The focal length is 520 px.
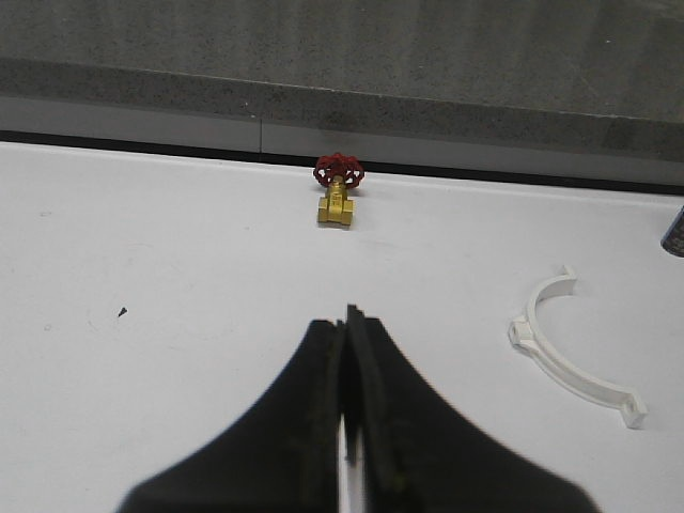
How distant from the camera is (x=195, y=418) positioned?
1.136ft

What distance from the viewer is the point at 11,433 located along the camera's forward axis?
32.7 cm

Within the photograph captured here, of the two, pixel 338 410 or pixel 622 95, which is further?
pixel 622 95

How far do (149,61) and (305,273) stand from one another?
0.280 meters

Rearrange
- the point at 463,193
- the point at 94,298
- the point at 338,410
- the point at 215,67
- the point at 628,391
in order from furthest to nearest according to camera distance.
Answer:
the point at 463,193 → the point at 215,67 → the point at 94,298 → the point at 628,391 → the point at 338,410

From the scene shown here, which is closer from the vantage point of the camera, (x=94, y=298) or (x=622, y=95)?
(x=94, y=298)

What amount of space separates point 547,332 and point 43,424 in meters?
0.375

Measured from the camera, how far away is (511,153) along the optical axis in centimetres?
59.3

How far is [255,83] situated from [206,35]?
132 millimetres

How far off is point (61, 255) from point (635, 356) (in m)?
0.483

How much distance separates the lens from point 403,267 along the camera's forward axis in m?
0.483

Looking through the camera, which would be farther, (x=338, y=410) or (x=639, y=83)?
(x=639, y=83)

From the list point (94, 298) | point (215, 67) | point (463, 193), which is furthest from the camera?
point (463, 193)

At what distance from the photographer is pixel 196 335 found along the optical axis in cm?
39.9

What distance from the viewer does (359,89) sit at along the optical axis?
54.6cm

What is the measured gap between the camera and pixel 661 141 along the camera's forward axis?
582mm

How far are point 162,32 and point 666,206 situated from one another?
0.607 m

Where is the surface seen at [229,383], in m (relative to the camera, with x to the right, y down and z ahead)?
(-0.080, 0.106, 0.370)

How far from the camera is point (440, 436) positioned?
0.237 feet

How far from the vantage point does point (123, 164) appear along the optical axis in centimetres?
56.6

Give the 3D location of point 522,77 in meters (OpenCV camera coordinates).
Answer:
(0.206, -0.178, 0.605)

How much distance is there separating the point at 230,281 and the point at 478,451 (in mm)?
395

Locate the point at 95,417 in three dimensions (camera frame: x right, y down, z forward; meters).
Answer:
(-0.160, 0.119, 0.341)
